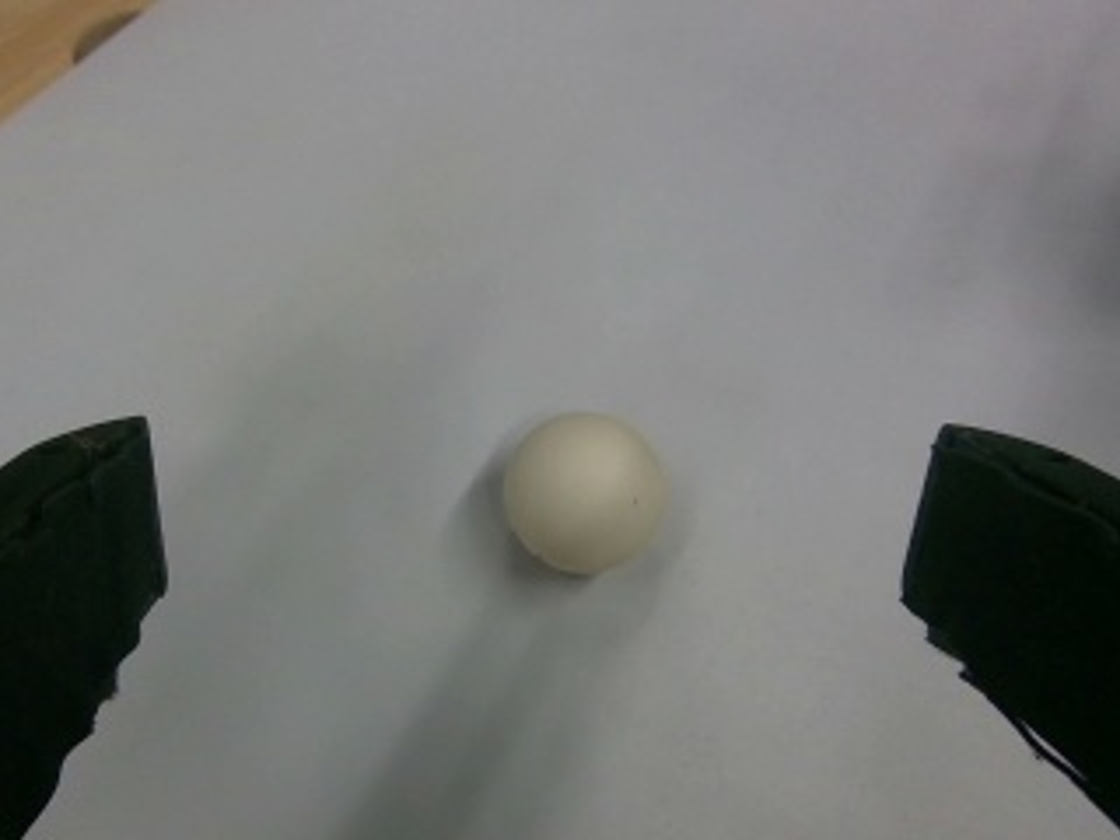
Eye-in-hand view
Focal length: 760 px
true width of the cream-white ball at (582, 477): 3.9 centimeters
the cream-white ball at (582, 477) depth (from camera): 17.4 centimeters
